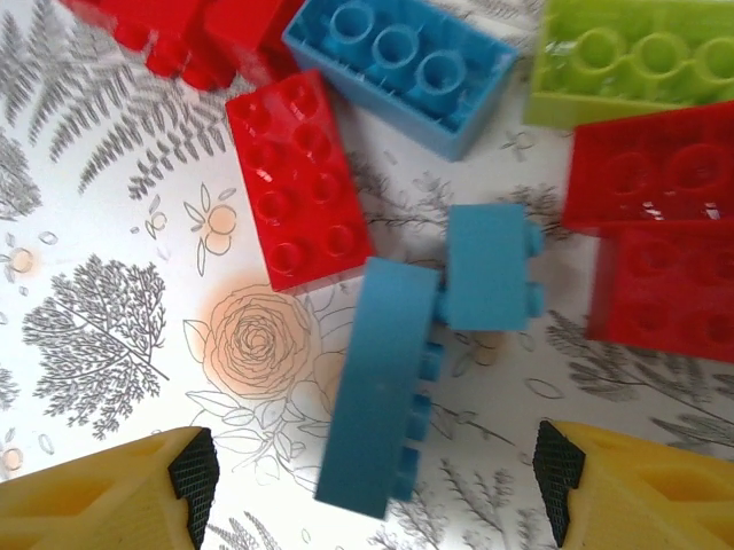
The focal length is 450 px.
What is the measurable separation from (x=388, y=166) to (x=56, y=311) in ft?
0.431

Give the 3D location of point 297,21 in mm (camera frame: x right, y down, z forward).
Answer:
(-22, -76, 134)

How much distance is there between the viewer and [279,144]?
13.6 centimetres

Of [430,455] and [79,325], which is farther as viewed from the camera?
[79,325]

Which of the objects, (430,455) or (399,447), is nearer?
(399,447)

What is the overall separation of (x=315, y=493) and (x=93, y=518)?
0.207 feet

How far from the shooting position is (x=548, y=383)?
13.6 cm

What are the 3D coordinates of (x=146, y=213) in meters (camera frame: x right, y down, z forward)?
(-0.081, -0.022, 0.162)

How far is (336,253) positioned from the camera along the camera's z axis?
12.7 cm

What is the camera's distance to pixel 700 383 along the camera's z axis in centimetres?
13.0

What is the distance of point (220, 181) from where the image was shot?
159mm

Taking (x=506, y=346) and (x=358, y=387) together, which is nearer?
(x=358, y=387)

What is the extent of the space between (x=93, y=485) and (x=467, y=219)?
3.69 inches

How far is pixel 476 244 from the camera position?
11.2 centimetres

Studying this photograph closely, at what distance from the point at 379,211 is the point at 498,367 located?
63 millimetres

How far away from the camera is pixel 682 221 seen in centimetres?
11.2

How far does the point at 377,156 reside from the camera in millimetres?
151

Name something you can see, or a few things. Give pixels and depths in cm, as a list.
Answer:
- blue brick [377,390]: 11.3 cm
